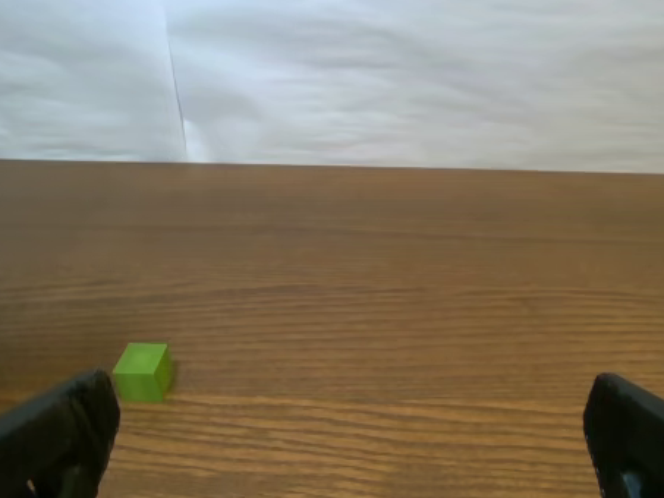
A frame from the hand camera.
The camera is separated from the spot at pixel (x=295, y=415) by 12.0 inches.
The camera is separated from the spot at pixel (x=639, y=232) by 19.7 inches.
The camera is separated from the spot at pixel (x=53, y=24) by 22.5 inches.
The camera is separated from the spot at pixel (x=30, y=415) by 3.1 inches.
